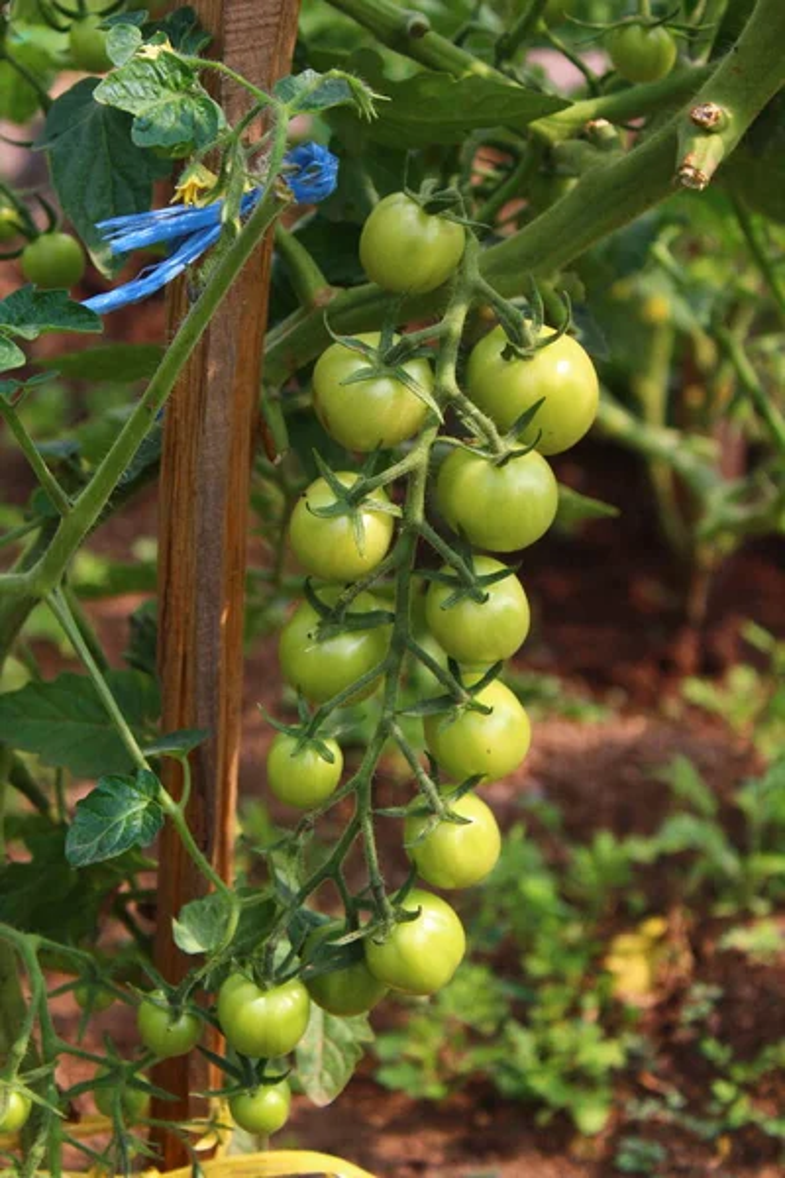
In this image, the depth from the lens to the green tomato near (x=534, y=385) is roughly 0.53 metres.
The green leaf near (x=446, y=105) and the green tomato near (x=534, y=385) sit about 0.10 metres from each other.
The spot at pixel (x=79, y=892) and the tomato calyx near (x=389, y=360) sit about 0.24 metres from each other.
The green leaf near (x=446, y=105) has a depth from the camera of 0.60 metres.
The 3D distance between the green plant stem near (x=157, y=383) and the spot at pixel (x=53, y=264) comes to 0.15 metres.
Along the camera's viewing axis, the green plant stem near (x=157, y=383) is 0.51 metres out.
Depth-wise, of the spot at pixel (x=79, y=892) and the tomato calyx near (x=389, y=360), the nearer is the tomato calyx near (x=389, y=360).
